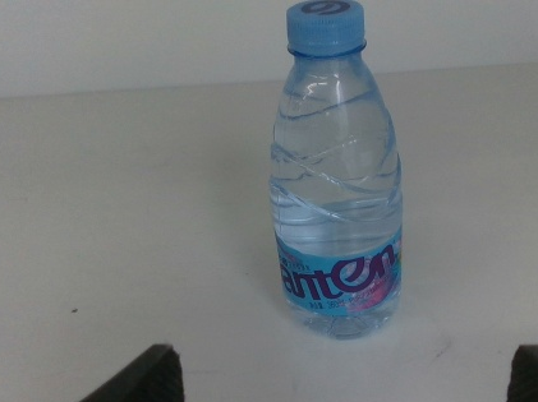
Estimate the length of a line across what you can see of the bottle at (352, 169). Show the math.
True size ~ 6.1 cm
Edges: (272, 169), (400, 169)
Size in pixels = 400 - 272 = 128 px
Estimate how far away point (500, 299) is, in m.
0.337
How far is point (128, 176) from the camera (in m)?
0.481
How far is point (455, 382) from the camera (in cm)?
29.2
